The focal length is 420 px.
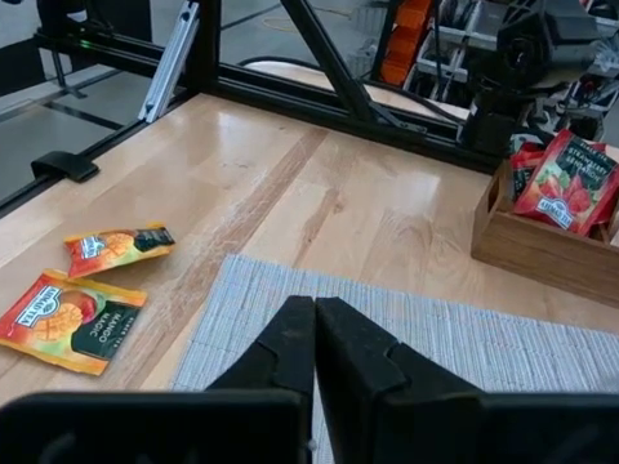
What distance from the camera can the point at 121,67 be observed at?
576mm

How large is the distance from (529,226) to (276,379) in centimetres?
32.2

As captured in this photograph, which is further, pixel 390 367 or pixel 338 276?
pixel 338 276

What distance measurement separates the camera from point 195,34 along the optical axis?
0.492 meters

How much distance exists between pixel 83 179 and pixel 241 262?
6.94 inches

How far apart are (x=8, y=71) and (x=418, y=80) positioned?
2.040 meters

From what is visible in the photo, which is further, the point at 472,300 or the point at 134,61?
the point at 134,61

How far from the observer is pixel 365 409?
6.6 cm

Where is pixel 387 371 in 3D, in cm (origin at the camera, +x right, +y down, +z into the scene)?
(1.2, 2.1, 6.5)

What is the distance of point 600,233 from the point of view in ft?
1.112

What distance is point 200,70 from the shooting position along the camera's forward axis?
1.737 feet

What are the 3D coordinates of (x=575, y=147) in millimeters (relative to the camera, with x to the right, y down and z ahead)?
(202, -64, 336)

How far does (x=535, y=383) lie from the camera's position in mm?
281

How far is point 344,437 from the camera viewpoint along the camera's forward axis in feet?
0.254

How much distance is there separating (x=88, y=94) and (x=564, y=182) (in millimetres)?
2611

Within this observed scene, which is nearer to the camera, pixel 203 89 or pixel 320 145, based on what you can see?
pixel 320 145

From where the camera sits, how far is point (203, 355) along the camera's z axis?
25.3 cm
